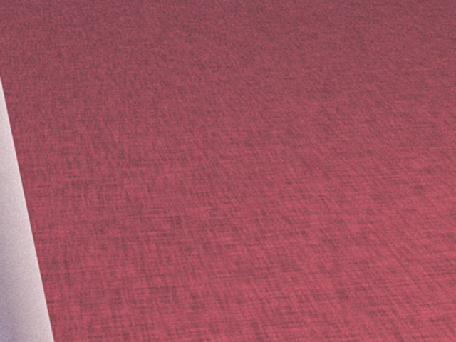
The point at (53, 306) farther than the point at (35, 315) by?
about 0.61m

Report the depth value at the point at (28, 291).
about 0.63m

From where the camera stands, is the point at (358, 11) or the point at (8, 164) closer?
the point at (8, 164)

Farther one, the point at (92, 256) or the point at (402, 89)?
the point at (402, 89)

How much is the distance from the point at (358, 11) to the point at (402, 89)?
about 0.69m

